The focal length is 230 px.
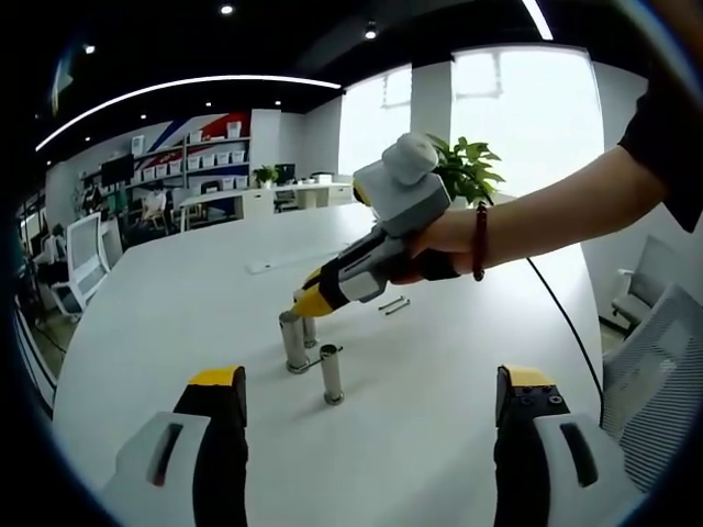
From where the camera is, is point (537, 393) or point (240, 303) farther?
point (240, 303)

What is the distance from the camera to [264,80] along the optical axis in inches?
127.89

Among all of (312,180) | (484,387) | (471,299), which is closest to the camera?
(484,387)

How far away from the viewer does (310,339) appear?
0.837 feet

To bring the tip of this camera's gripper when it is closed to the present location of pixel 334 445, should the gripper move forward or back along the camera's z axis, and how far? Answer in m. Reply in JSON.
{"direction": "forward", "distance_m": 0.028}

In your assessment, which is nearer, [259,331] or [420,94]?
[259,331]

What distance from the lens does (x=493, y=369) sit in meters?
0.217

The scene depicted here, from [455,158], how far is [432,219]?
736mm

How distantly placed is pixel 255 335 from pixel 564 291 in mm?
618

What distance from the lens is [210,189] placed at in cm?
404.9

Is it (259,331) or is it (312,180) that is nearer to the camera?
(259,331)

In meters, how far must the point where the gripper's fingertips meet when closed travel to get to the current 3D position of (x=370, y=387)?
0.107

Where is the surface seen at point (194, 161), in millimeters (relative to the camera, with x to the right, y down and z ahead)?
(-3654, -2262, 3602)

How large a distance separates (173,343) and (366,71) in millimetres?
4536

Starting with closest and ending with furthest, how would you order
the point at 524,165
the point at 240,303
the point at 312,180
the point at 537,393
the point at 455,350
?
the point at 537,393
the point at 455,350
the point at 240,303
the point at 524,165
the point at 312,180

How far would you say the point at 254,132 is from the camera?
426.7cm

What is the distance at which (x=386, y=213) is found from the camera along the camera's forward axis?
0.603 ft

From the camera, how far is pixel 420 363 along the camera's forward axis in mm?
234

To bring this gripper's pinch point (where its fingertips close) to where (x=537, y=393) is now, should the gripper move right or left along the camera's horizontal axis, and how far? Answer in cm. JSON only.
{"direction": "right", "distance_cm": 6.9}

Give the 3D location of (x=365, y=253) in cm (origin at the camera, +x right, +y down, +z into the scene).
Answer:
(0.0, -1.5, 24.1)

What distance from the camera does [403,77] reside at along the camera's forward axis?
8.526ft

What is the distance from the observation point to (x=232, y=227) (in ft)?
2.554

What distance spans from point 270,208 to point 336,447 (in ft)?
10.014

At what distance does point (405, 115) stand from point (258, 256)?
3243 millimetres

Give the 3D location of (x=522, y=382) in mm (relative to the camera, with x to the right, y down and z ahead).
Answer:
(70, 52, 77)

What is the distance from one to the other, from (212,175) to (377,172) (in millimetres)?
5427

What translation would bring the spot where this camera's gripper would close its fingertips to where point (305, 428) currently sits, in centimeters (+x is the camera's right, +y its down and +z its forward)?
(-5.3, 7.7, 4.0)
